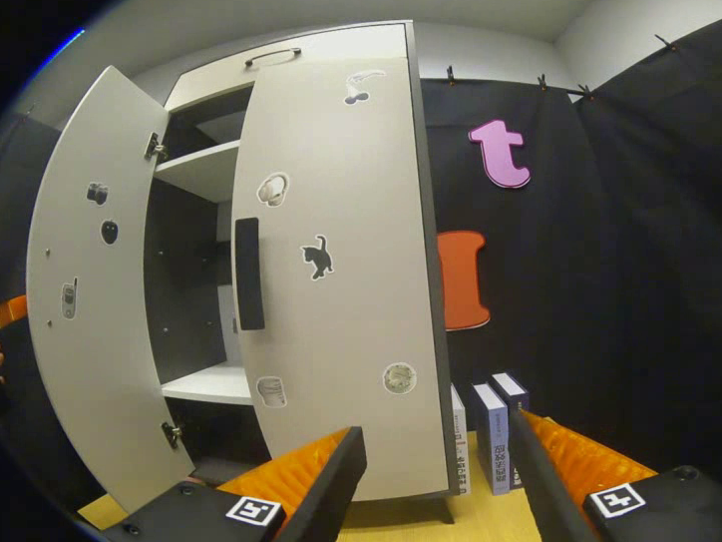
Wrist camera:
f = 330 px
Prompt: Tell me the distance from the camera to the surface at (189,162).
1: 2411 mm
2: 509 mm
3: 1108 mm
4: 234 mm
Response: 2

Prompt: Work out how far the surface at (293,340) is from the camera's viewpoint.
1: 687 mm
2: 405 mm
3: 1165 mm
Response: 2

Prompt: Estimate the distance between the camera and the surface at (388,95).
1: 434 mm
2: 4592 mm
3: 953 mm
4: 2091 mm
Response: 1

Prompt: Compute the depth of the surface at (350,401) in camera coordinates.
1: 394 mm
2: 832 mm
Response: 1

Prompt: what is distance of the surface at (426,101) to the camera
1: 1025 mm
2: 384 mm
3: 235 mm
4: 627 mm
Response: 1

Prompt: How far is it from the surface at (350,401) over to the surface at (388,95)?
1: 515 mm
2: 323 mm
Response: 1

